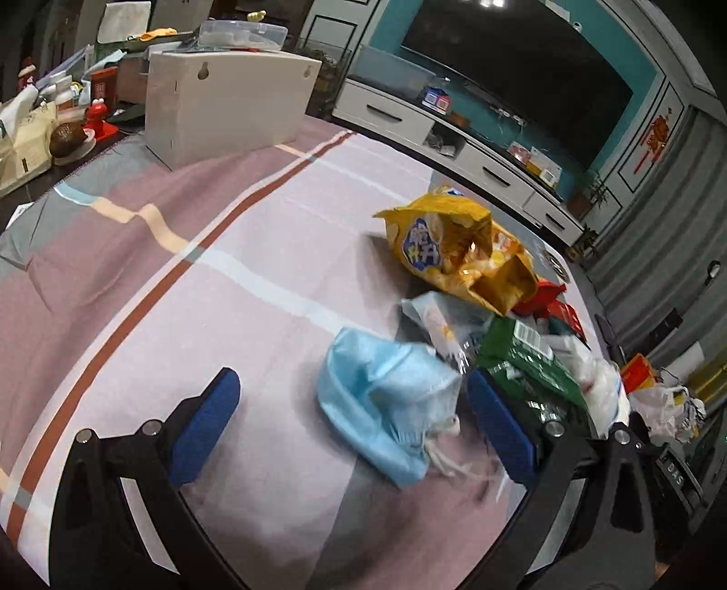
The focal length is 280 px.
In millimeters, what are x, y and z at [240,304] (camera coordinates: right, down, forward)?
(-70, 8, 163)

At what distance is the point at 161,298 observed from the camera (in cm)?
14.2

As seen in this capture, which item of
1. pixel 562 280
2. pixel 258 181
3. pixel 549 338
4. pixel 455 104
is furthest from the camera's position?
pixel 455 104

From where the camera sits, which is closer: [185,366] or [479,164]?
[185,366]

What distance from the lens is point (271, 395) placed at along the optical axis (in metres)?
0.136

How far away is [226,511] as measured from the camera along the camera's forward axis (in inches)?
3.51

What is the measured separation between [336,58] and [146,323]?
6.959 ft

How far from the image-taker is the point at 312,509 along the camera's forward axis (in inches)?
4.11

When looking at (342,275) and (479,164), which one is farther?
(479,164)

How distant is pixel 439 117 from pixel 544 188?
0.903m

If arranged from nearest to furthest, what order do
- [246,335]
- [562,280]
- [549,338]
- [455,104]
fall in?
1. [246,335]
2. [549,338]
3. [562,280]
4. [455,104]

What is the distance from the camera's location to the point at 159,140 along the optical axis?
20.3cm

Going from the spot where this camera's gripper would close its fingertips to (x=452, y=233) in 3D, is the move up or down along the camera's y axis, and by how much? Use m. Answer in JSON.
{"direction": "up", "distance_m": 0.073}

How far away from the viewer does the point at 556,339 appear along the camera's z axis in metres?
0.173

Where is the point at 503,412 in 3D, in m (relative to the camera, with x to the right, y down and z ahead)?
(0.050, 0.040, 0.076)

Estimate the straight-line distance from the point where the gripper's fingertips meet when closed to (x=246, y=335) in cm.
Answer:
6.6

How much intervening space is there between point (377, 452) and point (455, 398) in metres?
0.051

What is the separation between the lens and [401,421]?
0.124 metres

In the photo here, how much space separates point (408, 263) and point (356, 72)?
5.958 ft

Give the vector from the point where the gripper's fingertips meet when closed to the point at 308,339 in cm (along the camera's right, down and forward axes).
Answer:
(-2.7, -0.6, 3.5)

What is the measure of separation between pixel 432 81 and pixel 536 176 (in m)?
0.994

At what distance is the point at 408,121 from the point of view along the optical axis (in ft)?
4.863

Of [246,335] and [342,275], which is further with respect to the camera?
[342,275]

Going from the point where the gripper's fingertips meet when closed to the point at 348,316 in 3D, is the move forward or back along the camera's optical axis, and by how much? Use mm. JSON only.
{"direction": "forward", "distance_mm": 58}

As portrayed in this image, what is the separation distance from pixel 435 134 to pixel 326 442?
1880 mm

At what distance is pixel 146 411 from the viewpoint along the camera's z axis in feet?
0.336

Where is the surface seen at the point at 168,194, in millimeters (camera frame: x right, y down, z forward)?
(-155, -81, 186)
